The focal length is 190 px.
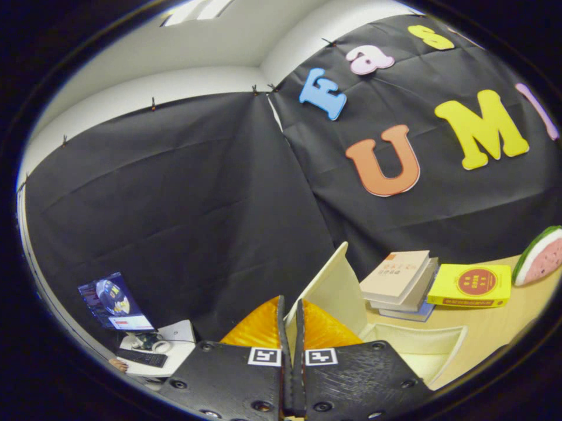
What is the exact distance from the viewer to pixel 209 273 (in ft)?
2.557

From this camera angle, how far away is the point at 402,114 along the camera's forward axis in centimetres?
56.5

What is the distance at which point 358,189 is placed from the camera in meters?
0.863

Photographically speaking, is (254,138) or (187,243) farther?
(254,138)

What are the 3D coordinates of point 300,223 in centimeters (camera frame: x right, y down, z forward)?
(9.8, 7.4, 97.1)

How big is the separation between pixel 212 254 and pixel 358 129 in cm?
95.5

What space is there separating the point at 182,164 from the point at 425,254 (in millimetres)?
1092

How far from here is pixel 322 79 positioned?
0.766 meters

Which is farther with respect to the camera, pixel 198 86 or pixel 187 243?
pixel 198 86

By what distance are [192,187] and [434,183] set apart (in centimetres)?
103.2

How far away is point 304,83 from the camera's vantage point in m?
0.879

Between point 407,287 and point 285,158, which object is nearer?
point 407,287

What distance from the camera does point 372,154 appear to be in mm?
756

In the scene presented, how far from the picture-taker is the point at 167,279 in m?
0.687

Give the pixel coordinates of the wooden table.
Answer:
[494, 327]

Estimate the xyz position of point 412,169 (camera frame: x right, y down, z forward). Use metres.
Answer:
(0.536, -0.197, 0.622)

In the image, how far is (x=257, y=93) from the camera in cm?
106.1

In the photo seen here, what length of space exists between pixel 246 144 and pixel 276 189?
332 millimetres
